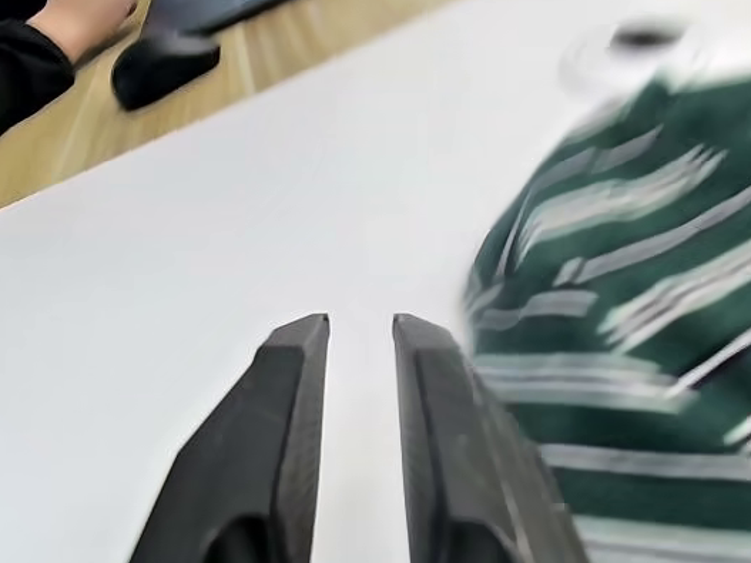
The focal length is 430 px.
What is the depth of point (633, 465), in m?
0.105
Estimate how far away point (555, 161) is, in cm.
16.1
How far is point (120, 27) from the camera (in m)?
0.505
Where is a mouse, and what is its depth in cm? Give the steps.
Location: (167, 66)
Opposite edges: (112, 90), (205, 37)
Span in pixels = √((205 - 112)² + (90 - 37)²) = 107 px
Physical span ≈ 8.9 cm
Distance from the camera = focal length · physical span / span in pixels = 430 · 8.9 / 107 = 35.8 cm
